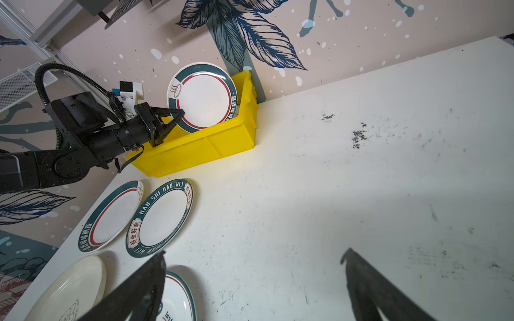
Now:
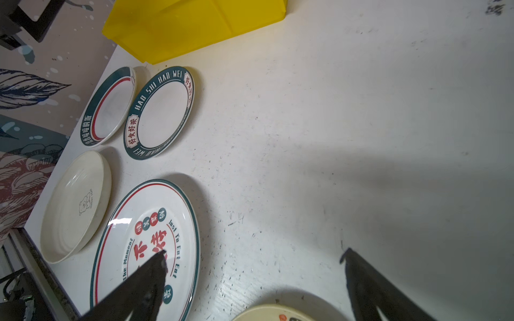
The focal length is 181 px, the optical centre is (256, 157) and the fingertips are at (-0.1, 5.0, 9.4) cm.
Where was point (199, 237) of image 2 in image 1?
[197, 318]
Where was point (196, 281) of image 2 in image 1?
out of view
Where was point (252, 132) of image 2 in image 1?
[237, 223]
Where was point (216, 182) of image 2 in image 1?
[209, 267]
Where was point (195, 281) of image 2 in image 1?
out of view
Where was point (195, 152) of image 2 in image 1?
[191, 244]
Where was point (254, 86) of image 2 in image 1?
[236, 190]
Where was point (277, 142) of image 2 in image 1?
[255, 228]
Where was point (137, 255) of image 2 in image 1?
out of view
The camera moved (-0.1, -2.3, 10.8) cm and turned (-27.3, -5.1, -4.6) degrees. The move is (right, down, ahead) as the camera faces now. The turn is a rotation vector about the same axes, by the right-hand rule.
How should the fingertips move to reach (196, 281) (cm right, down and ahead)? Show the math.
Same point in image 1: out of view, so can't triangulate
Estimated depth ≈ 19.5 cm
Right of the camera ≈ -6.5 cm
Down from the camera ≈ 12.5 cm
From the fingertips = (right, down, depth) - fingertips = (-6.5, 12.5, 19.5) - (-0.1, 5.0, 9.4) = (-6.4, 7.5, 10.1) cm
Would the fingertips close on that exact spot? no
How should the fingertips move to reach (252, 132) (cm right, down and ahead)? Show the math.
Same point in image 1: (237, 223)
Lens distortion: small
Corrected for the turn = (237, 223) rotated by (27.3, 5.1, 4.6) degrees = (252, 133)
Parallax in y = 133 - 132 = 1 px, too small to triangulate
Estimated depth ≈ 24.6 cm
Right of the camera ≈ -0.5 cm
Down from the camera ≈ -3.2 cm
From the fingertips = (right, down, depth) - fingertips = (-0.5, -3.2, 24.6) - (-0.1, 5.0, 9.4) = (-0.4, -8.2, 15.2) cm
Would the fingertips close on that exact spot? no
